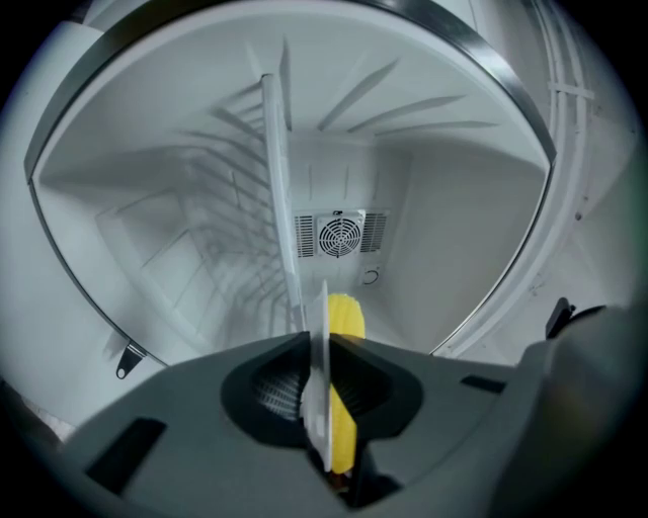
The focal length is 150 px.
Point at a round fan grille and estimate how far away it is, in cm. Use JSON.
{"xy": [340, 235], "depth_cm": 27.9}
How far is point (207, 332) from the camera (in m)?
0.208
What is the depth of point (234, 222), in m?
0.239
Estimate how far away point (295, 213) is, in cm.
25.6
